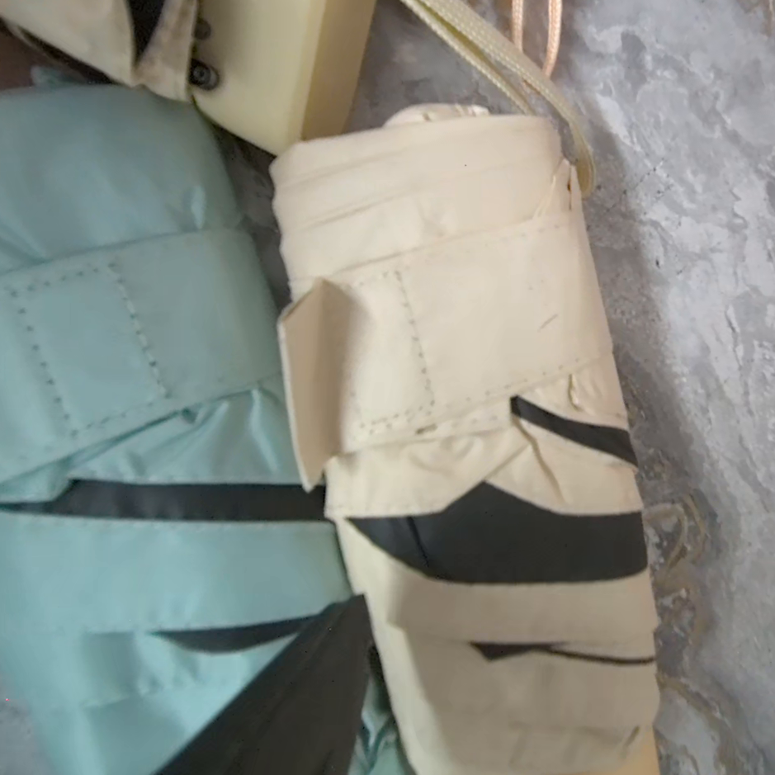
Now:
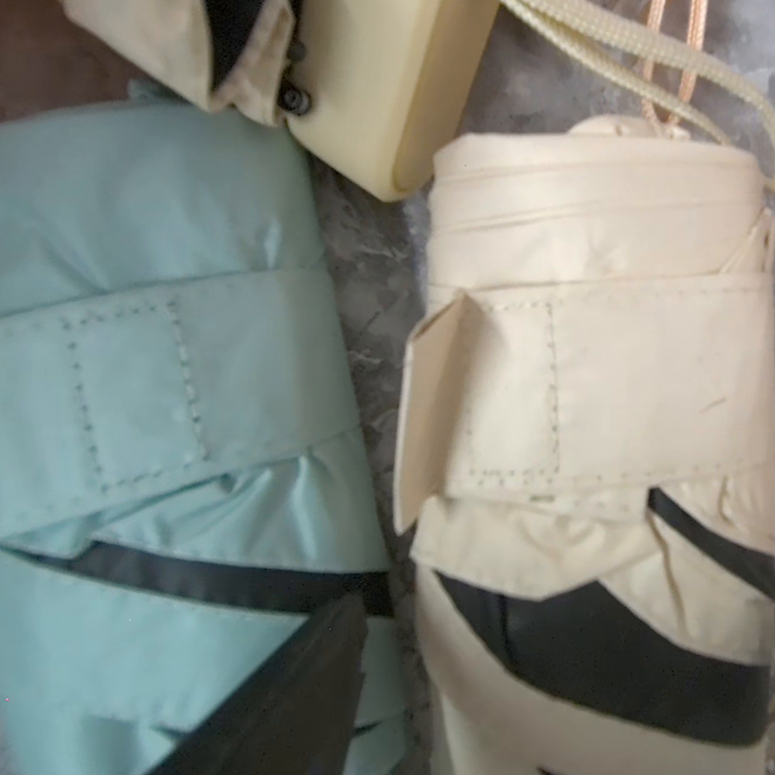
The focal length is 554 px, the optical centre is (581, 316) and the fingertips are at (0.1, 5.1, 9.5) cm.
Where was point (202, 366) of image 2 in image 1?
[151, 317]
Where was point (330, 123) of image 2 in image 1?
[237, 95]
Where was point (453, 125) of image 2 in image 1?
[350, 93]
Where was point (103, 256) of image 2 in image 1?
[37, 229]
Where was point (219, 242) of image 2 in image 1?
[149, 208]
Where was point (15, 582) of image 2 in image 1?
out of view
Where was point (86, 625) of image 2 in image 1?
[73, 556]
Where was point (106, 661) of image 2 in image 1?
[97, 584]
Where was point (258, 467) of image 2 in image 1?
[216, 400]
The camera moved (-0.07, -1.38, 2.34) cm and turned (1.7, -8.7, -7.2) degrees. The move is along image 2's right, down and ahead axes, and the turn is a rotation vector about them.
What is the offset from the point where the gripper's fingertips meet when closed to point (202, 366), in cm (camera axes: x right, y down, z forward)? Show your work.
In image 1: (151, 317)
Lens distortion: small
With the camera's turn undone = (151, 317) rotated by (-1.7, 8.7, 7.2) degrees = (274, 289)
Disparity in y = 289 − 366 = -77 px
Pixels from centre = 289 − 316 = -27 px
Depth = (focal length × move down − pixels from centre × move ahead) / disparity = (554 × (-1.38) − (-27) × 2.34) / (-77) = (-764.52 − (-63.18)) / (-77) = -701.34 / (-77) = 9.1 cm
Right of the camera = (x − centre x) × depth / focal length = (202 − 581) × 9.1 / 554 = -6.2 cm
Down from the camera = (y − centre y) × depth / focal length = (366 − 316) × 9.1 / 554 = 0.8 cm
From the fingertips = (right, down, depth) − fingertips = (-6.2, 0.8, 9.1) − (0.1, 5.1, 9.5) = (-6.3, -4.3, -0.4) cm
If I closed now, would that point be between the fingertips? no
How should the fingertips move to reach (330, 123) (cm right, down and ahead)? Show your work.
In image 1: (237, 95)
Lens distortion: small
With the camera's turn undone = (237, 95) rotated by (-1.7, 8.7, 7.2) degrees = (373, 96)
Disparity in x = 373 − 330 = 43 px
Pixels from centre = 373 − 581 = -208 px
Depth = (focal length × move right − pixels from centre × move ahead) / disparity = (554 × (-0.07) − (-208) × 2.34) / 43 = (-38.78 − (-486.72)) / 43 = 447.94 / 43 = 10.4 cm
Right of the camera ≈ -4.7 cm
Down from the camera ≈ -3.4 cm
From the fingertips = (right, down, depth) − fingertips = (-4.7, -3.4, 10.4) − (0.1, 5.1, 9.5) = (-4.8, -8.5, 0.9) cm
If I closed now, would that point be between the fingertips? no
